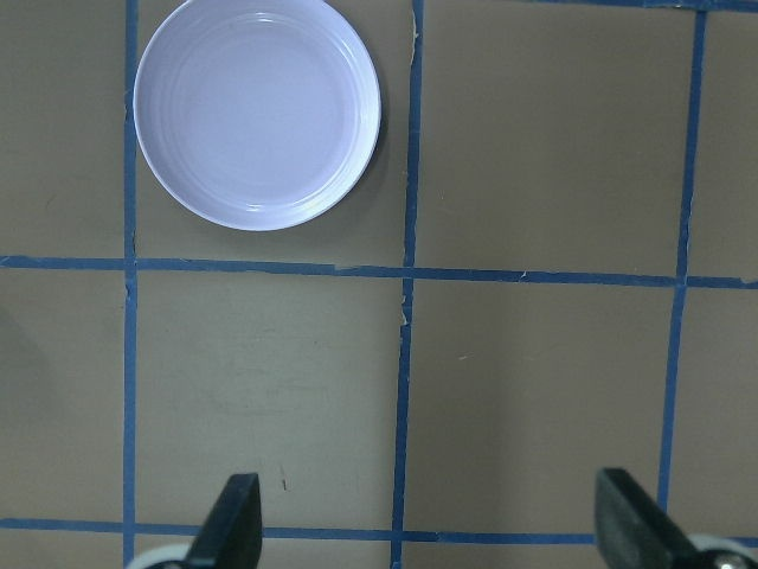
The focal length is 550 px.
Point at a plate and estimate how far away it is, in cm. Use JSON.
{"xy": [258, 101], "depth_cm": 46.9}
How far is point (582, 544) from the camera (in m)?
0.505
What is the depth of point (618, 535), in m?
0.133
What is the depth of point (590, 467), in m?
0.499
